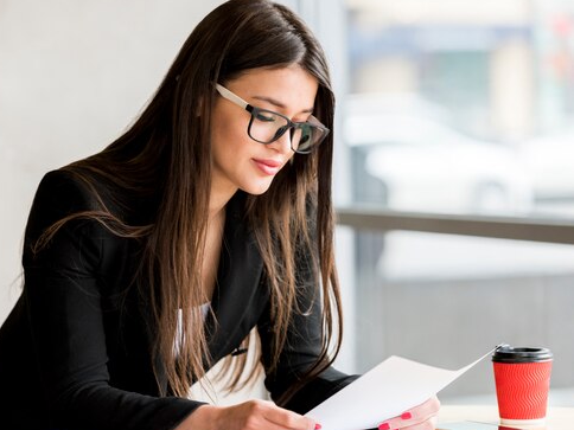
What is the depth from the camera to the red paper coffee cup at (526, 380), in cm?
318.9
